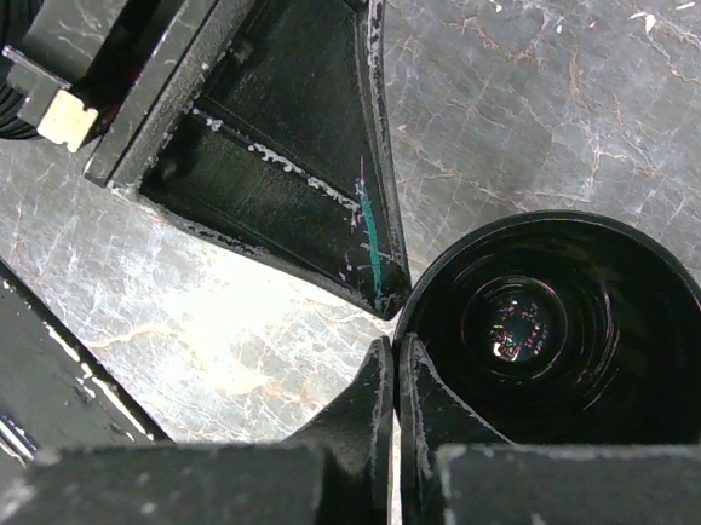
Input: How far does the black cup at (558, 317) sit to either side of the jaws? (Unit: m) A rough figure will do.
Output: right 0.06
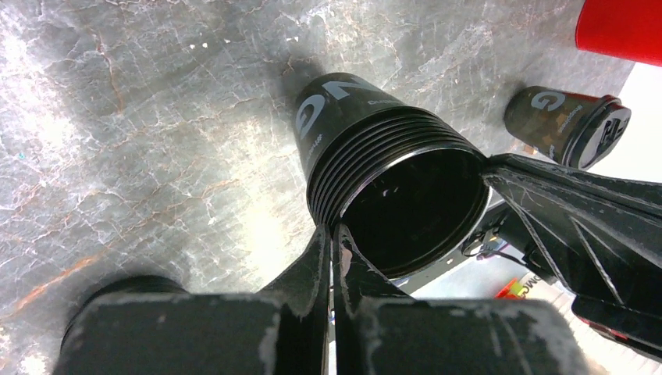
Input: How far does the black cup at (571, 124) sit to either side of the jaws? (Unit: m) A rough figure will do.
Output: right 0.25
